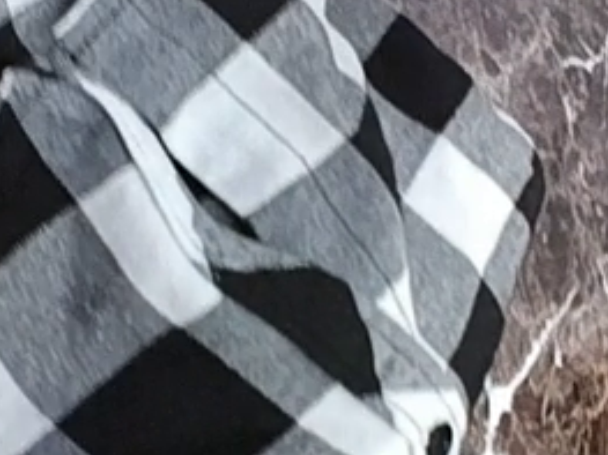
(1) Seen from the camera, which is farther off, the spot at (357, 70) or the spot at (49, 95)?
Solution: spot at (357, 70)
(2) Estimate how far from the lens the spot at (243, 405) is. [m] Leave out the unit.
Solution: 0.187
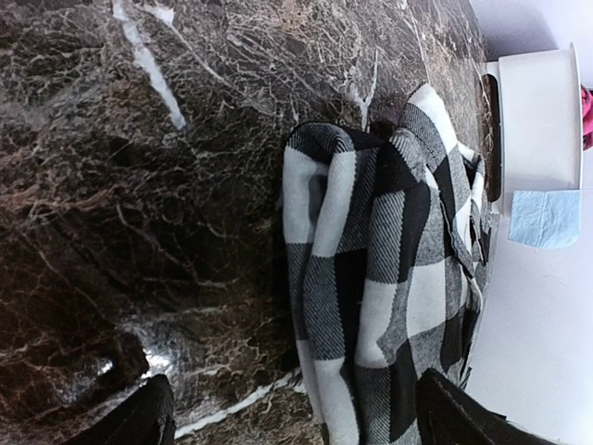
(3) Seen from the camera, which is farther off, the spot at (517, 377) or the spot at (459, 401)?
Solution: spot at (517, 377)
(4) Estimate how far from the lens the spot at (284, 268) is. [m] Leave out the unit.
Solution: 0.143
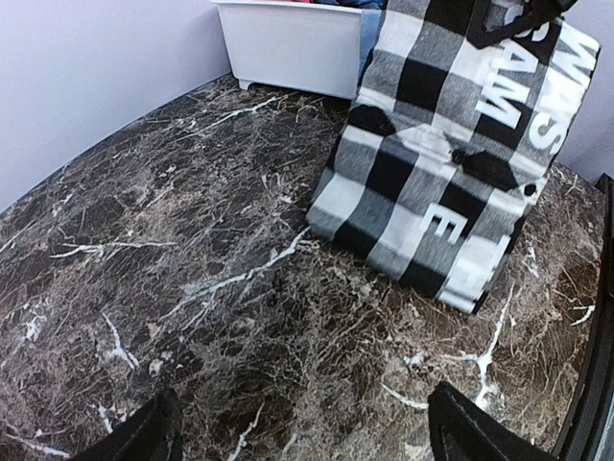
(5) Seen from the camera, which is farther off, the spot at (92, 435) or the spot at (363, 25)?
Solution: spot at (363, 25)
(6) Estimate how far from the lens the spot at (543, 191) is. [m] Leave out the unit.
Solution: 0.389
